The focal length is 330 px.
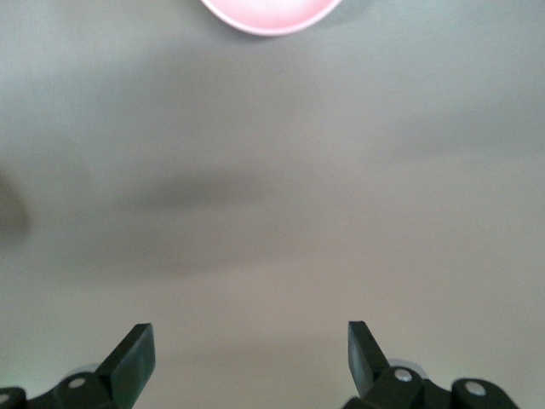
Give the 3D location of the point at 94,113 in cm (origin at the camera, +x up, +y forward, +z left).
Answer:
(9.5, 33.6, 18.5)

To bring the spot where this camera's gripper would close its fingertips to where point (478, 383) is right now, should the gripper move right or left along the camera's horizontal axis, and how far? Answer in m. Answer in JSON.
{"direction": "right", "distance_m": 0.070}

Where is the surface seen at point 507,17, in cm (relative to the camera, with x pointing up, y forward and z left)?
(16.4, 28.5, -20.2)

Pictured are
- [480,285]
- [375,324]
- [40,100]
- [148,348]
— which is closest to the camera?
[148,348]

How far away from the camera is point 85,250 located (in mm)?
421

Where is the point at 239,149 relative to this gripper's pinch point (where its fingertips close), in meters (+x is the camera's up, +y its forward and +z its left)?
(0.120, 0.187, 0.026)

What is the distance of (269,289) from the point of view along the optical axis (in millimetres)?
443

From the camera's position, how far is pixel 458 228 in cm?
38.9

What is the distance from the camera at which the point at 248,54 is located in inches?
12.02

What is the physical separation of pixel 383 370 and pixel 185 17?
0.31 meters

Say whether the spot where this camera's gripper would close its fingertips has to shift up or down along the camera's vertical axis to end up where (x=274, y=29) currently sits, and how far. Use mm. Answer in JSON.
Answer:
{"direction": "up", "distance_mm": 198}

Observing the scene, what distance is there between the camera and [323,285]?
0.44 metres

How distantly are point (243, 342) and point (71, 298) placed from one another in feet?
0.83

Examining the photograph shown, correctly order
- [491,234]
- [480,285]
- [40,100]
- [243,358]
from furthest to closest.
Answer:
1. [243,358]
2. [480,285]
3. [491,234]
4. [40,100]

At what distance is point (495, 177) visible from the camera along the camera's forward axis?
356 millimetres

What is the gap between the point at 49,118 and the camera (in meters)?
0.34

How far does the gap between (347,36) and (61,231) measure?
39.4 centimetres

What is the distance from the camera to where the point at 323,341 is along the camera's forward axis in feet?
1.60

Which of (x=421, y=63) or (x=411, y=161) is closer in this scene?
(x=421, y=63)

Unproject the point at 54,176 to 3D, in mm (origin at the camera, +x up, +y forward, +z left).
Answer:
(33, 371, 251)

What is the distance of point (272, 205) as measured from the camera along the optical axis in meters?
0.38

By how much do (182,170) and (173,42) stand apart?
5.06 inches

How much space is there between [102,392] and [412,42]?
1.096 ft

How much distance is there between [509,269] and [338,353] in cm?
26.2

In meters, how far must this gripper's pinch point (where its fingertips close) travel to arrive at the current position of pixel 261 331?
0.34

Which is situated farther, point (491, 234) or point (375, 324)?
point (375, 324)
